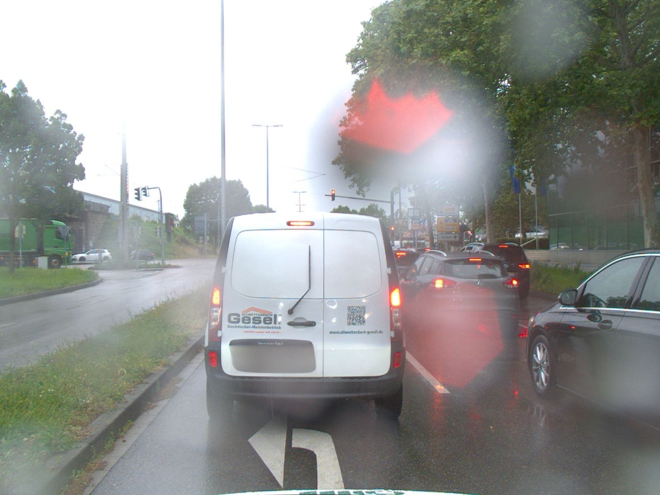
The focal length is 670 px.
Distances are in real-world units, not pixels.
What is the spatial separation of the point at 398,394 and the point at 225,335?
1488mm

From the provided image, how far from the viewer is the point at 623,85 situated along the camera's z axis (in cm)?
1701

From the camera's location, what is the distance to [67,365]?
7.13 meters

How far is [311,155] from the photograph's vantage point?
5520 millimetres

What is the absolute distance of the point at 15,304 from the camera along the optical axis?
21243mm

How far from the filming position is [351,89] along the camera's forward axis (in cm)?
562

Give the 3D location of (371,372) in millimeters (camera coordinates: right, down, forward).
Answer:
(344, 979, 5501)

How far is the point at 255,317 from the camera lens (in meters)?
5.48

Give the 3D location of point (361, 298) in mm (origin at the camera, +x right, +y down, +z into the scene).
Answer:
(263, 404, 5505)

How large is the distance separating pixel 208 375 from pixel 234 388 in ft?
0.81

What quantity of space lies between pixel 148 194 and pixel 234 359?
54.7 meters

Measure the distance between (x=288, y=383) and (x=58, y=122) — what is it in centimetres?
2947

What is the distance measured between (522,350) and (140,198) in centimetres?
5264

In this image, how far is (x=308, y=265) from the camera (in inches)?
216

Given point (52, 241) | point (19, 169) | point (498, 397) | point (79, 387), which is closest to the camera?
point (79, 387)

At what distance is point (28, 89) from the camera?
3106cm

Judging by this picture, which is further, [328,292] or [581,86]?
[581,86]

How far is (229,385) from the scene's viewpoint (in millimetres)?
5358

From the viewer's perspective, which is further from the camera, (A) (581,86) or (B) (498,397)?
(A) (581,86)

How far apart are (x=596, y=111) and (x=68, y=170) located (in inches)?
922

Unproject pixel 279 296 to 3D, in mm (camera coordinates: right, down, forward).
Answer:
(-417, 386, 5456)

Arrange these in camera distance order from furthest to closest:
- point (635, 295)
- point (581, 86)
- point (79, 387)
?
point (581, 86) → point (79, 387) → point (635, 295)

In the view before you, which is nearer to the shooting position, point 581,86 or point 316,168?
point 316,168
